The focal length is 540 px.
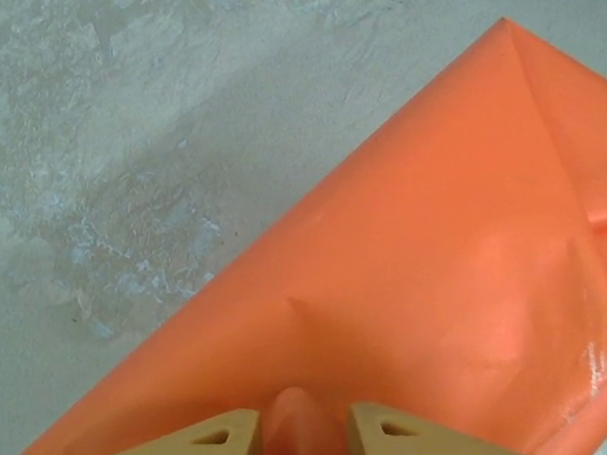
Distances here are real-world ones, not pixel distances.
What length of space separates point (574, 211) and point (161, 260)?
19.8 centimetres

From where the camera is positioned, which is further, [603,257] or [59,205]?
[59,205]

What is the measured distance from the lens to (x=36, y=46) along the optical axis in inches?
11.53

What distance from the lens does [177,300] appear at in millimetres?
251

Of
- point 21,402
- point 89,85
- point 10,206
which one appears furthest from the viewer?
point 89,85

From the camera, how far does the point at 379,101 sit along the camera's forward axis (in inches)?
11.15

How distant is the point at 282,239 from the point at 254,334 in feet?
0.063

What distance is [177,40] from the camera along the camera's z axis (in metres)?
0.294

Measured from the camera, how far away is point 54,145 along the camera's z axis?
10.81 inches

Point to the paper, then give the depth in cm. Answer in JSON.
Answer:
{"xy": [455, 252], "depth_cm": 9.8}

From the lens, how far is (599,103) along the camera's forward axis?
110 mm

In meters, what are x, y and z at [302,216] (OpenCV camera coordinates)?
(0.000, -0.002, 0.106)

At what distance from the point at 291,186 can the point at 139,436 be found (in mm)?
187

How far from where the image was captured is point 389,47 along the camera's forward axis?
0.293 meters

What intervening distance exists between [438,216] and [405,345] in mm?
25

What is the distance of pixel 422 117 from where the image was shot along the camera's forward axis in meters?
0.111

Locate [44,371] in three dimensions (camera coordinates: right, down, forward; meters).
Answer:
(-0.118, 0.066, 0.241)

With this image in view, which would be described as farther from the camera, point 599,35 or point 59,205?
point 599,35
